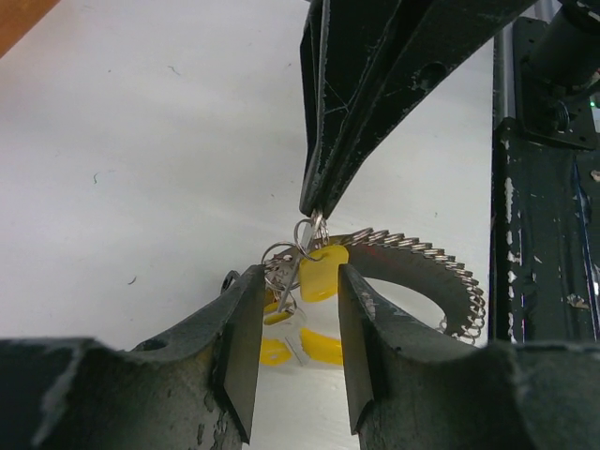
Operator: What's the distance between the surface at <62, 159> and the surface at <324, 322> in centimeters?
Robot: 23.9
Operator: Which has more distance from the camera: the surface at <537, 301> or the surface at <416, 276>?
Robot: surface at <537, 301>
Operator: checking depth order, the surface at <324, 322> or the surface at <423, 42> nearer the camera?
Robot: surface at <423, 42>
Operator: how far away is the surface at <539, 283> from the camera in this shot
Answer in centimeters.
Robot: 26.4
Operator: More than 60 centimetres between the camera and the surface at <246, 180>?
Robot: no
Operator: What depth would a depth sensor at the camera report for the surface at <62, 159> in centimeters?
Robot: 28.5
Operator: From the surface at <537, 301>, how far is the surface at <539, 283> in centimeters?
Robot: 1.5
